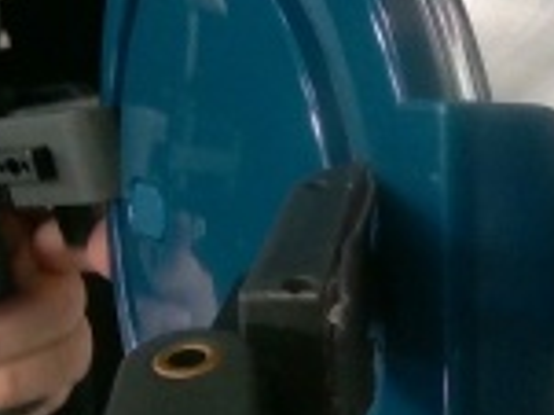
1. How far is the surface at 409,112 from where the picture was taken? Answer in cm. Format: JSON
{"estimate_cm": 9.5}
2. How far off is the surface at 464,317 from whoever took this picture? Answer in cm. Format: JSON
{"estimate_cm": 9.1}
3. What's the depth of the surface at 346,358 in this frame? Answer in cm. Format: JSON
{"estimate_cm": 7.8}
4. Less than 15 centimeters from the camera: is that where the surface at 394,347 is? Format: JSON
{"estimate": true}
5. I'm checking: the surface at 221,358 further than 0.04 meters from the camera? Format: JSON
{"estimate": true}
